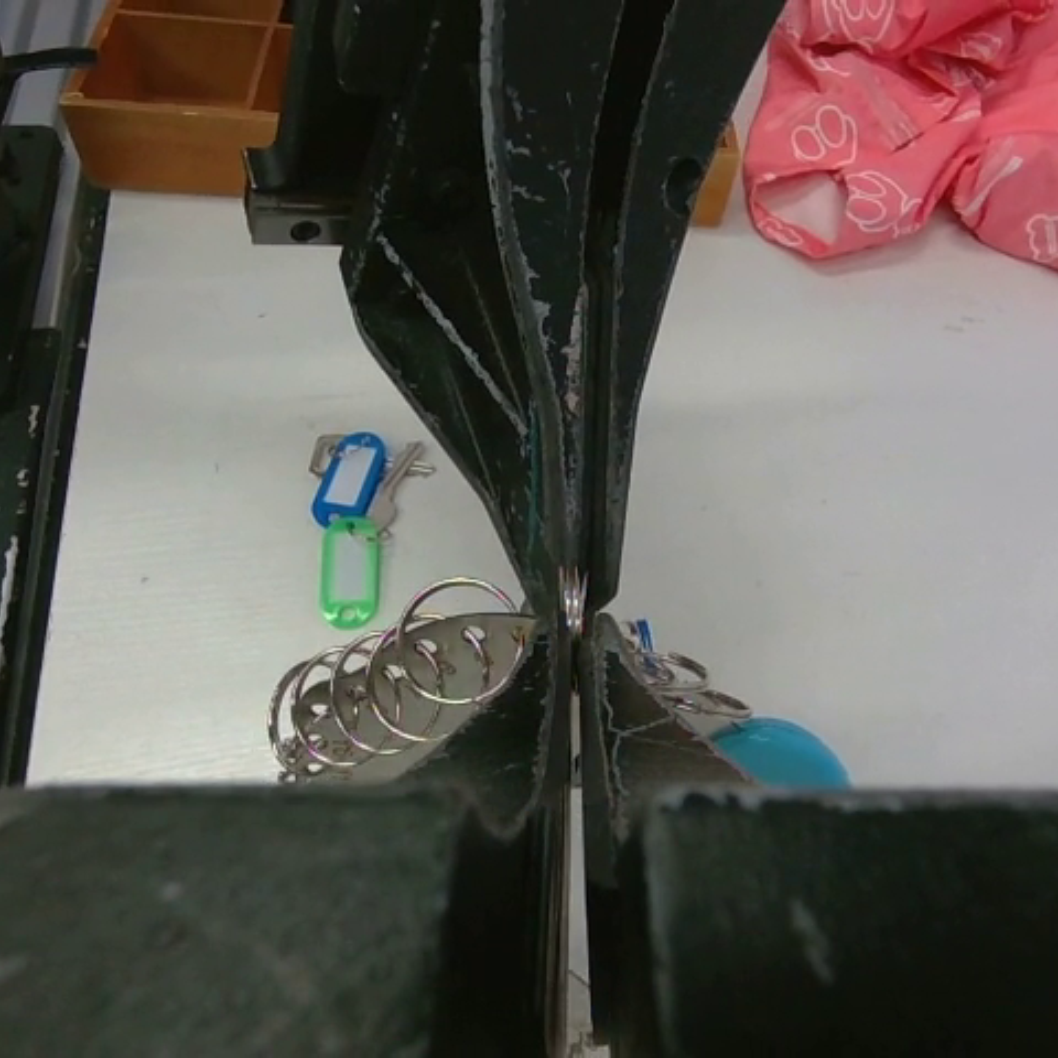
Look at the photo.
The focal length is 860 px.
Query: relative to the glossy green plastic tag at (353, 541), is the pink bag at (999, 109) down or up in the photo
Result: Up.
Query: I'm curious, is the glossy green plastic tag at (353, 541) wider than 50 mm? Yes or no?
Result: No.
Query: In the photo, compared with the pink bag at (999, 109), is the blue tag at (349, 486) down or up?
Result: Down.
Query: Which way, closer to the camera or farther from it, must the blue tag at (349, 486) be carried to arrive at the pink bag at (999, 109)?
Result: Farther.
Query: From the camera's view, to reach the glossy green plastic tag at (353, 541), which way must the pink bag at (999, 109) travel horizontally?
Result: Left.
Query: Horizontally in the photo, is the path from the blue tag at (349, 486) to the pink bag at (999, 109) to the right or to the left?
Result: Right.
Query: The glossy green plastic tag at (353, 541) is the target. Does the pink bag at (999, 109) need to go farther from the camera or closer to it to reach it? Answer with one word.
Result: Closer.
